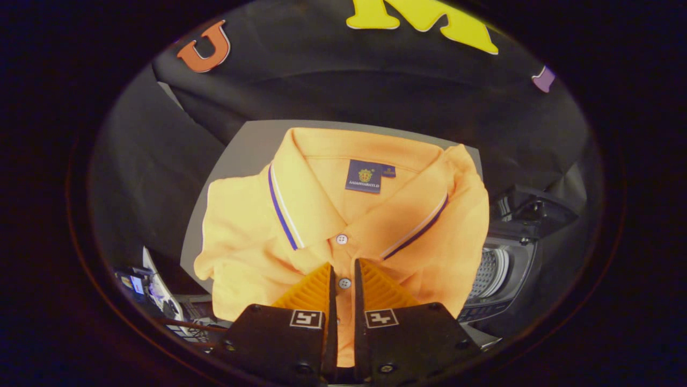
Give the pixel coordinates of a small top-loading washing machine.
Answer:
[504, 274]

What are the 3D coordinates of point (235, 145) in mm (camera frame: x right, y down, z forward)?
(-180, -93, 221)

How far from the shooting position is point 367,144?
16.3 cm

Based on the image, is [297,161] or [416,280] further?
[297,161]

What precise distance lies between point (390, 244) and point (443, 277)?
0.058m

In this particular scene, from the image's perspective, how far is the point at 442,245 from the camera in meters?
0.121

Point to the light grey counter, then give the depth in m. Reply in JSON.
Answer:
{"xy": [251, 145], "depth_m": 0.214}

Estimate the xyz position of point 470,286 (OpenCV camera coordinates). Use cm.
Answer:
(10.9, 9.2, 10.3)

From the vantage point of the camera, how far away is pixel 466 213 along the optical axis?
0.406ft

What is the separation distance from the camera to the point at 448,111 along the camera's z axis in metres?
0.429

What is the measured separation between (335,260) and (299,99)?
599mm

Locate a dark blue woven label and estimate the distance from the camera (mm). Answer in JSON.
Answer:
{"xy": [364, 176], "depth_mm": 161}

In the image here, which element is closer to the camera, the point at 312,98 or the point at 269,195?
the point at 269,195

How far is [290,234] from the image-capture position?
0.140 m

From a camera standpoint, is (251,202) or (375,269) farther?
(251,202)

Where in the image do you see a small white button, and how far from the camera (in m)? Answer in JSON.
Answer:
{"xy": [344, 282], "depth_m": 0.122}

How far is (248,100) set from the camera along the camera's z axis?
1.615 feet

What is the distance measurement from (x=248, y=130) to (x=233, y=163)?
74mm

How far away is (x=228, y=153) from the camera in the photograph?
0.217 metres

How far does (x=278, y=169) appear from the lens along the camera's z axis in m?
0.156

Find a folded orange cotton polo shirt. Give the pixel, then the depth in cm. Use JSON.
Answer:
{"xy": [343, 214], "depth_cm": 15.0}

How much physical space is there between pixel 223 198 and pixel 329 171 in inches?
5.57
